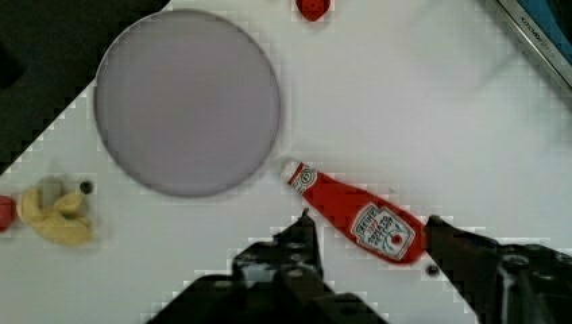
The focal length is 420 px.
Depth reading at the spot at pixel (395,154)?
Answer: Roughly 56.3 cm.
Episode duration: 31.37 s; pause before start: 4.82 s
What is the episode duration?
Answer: 31.37 s
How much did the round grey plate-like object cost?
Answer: Can't tell from the photo.
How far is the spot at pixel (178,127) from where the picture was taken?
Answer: Roughly 54.1 cm.
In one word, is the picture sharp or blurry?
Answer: Blurry
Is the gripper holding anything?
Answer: It doesn't appear to be holding anything, though its open jaws are close to a red bottle-shaped item.
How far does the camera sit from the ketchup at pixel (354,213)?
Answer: Roughly 53.2 cm.
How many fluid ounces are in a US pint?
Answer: There are 16 US fluid ounces in a US pint.
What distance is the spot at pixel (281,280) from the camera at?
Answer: Roughly 10.7 cm.
